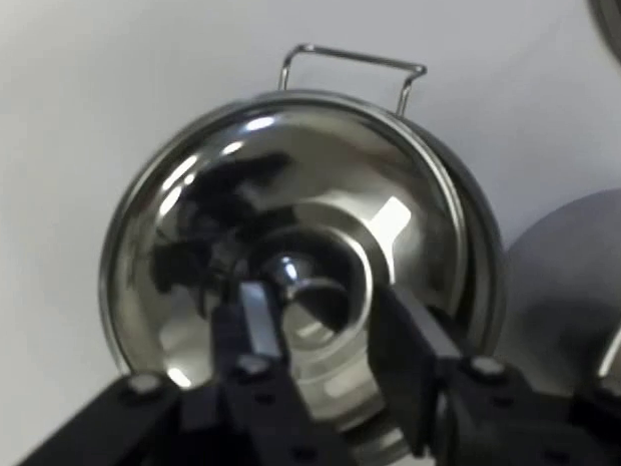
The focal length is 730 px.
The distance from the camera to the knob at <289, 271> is 7.1 inches.
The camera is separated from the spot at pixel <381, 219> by 7.3 inches.
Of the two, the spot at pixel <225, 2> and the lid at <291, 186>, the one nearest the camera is the lid at <291, 186>.
